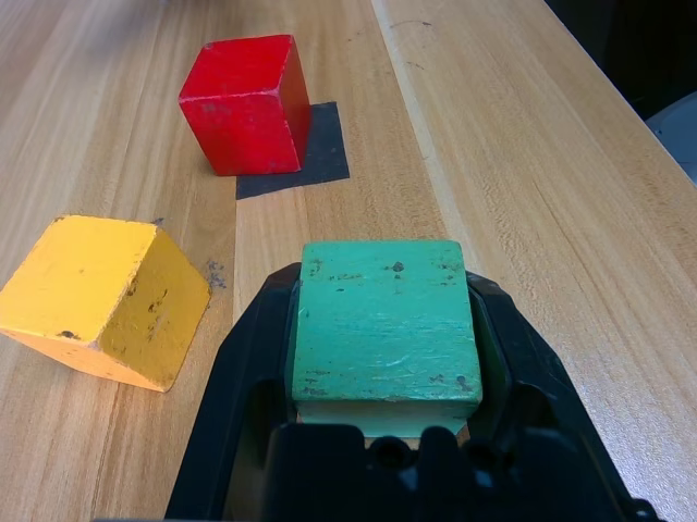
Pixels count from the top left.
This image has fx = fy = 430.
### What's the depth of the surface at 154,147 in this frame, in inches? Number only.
8.7

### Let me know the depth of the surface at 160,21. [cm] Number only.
30.6

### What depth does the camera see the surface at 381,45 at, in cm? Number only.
24.3

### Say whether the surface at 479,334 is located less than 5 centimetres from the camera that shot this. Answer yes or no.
no

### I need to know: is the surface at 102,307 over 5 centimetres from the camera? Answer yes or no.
yes

